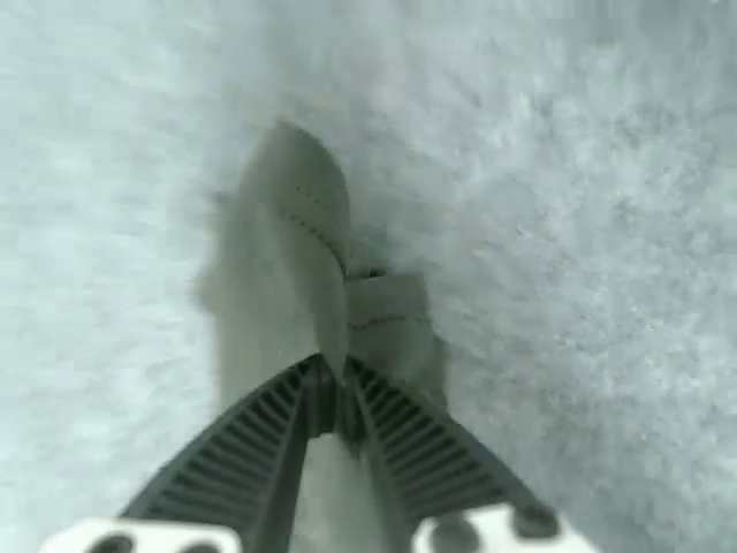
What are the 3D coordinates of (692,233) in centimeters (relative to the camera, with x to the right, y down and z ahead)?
(11.7, -1.6, 18.8)

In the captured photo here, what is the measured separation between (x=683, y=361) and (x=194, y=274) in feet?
0.684

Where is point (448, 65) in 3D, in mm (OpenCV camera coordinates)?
(31, -82, 201)

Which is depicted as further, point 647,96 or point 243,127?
point 243,127

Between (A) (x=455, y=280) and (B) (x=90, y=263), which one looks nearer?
(A) (x=455, y=280)

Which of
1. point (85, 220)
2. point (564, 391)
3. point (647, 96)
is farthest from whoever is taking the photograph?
point (85, 220)

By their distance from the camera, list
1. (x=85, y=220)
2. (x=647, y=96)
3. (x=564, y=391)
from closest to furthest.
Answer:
(x=647, y=96)
(x=564, y=391)
(x=85, y=220)

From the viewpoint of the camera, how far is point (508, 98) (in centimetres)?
19.7

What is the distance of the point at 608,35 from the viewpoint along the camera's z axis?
0.608 ft

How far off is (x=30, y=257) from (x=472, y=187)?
0.743 ft

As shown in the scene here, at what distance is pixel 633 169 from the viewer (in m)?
0.190

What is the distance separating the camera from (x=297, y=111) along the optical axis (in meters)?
0.220

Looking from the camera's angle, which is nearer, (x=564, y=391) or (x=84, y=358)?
(x=564, y=391)

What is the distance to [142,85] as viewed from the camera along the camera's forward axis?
23.6cm

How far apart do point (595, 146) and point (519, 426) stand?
0.114 m

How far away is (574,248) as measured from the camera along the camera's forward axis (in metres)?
0.200

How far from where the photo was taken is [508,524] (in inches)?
2.91

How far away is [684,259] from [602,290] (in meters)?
0.030

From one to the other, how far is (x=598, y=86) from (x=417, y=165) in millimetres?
71

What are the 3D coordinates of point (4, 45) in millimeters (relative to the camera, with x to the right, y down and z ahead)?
(-178, -113, 252)

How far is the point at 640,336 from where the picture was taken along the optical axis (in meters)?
0.198

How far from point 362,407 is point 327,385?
0.047 feet

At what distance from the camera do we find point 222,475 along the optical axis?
8.8cm
